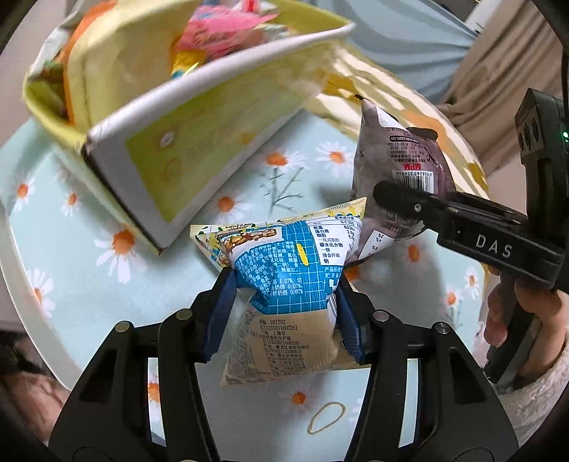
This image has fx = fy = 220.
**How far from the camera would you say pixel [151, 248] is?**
14.2 centimeters

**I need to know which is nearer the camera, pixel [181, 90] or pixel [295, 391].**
pixel [181, 90]

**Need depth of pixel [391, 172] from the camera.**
13.4 centimeters

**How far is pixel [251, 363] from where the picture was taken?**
9.1 centimeters

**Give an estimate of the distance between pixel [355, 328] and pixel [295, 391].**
11.6 centimeters

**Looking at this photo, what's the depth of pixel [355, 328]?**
7.3 centimeters

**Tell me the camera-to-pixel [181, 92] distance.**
6.7 centimeters

